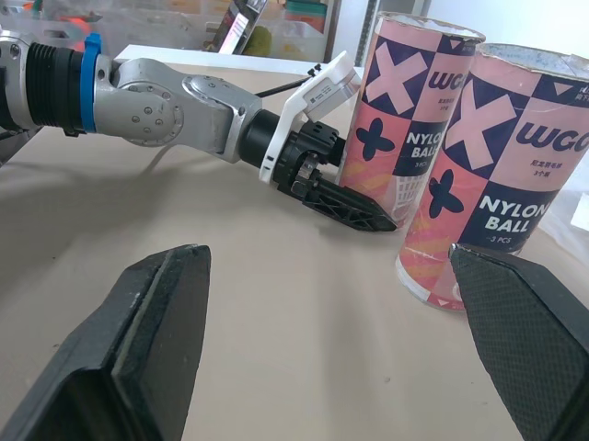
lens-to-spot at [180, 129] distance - 28.4 centimeters
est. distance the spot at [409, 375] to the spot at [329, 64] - 20.3 centimeters
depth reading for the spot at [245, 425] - 15.7 centimeters
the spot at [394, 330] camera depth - 21.0 centimeters
